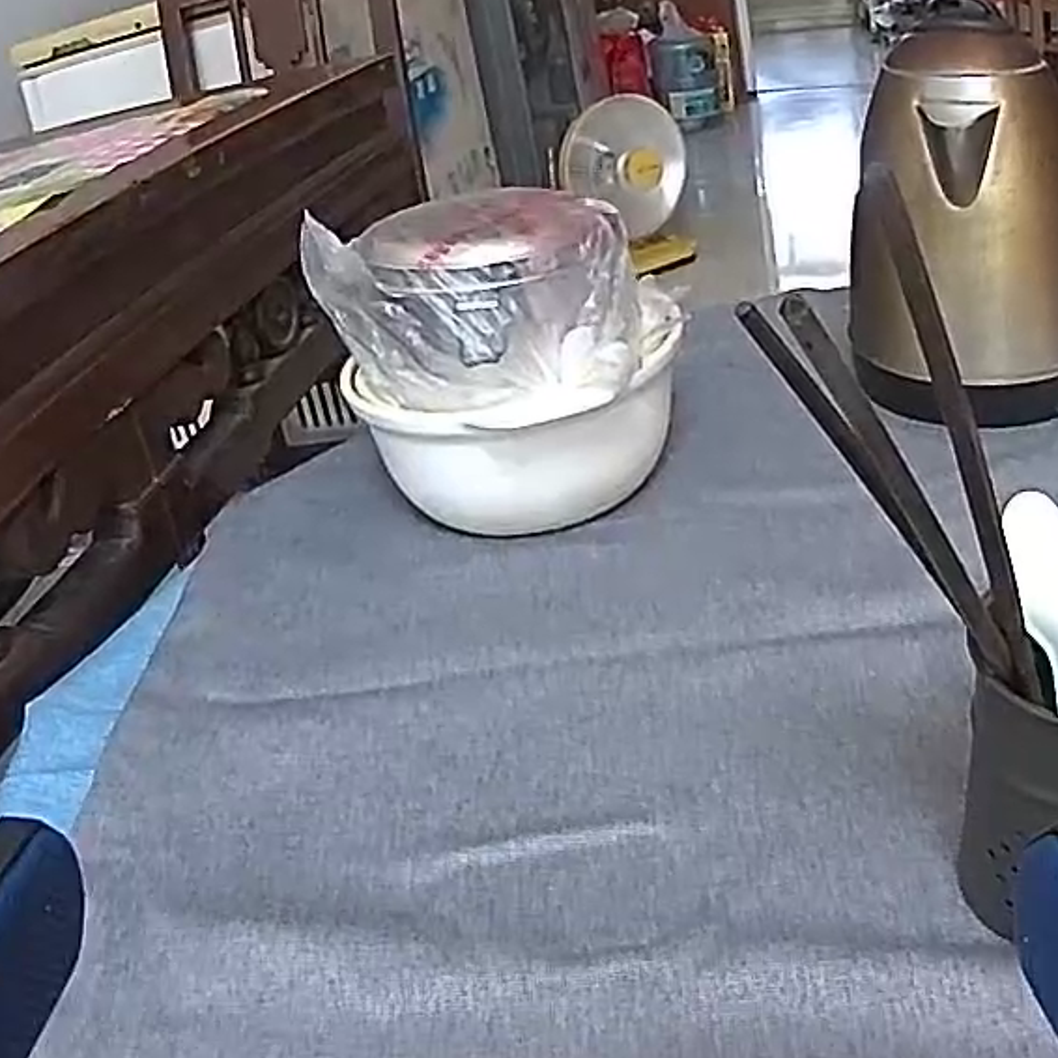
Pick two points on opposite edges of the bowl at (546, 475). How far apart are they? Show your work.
Real size ≈ 14.8 cm
Opposite edges: (379, 455), (668, 419)
Size in pixels = √((668 − 379)² + (455 − 419)²) = 291 px
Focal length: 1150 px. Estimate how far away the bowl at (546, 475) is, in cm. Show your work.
Distance = focal length × real size ÷ size in pixels = 1150 × 14.8 ÷ 291 = 58.5 cm
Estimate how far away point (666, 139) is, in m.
2.567
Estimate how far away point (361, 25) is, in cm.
157.7
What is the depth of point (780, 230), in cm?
287.3
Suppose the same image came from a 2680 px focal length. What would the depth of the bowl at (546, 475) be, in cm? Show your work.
Distance = focal length × real size ÷ size in pixels = 2680 × 14.8 ÷ 291 = 136.3 cm
